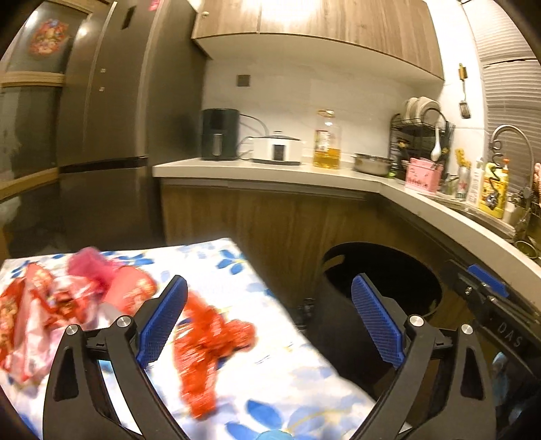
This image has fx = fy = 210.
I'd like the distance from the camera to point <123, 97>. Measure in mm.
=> Maybe 576 millimetres.
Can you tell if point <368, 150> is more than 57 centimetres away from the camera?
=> Yes
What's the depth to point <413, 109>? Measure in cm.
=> It's 85.4 centimetres away.
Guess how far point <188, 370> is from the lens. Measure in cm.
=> I'd say 16.1 centimetres.
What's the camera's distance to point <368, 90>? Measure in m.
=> Roughly 1.102 metres.
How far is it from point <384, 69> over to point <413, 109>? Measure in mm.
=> My estimate is 355 millimetres.
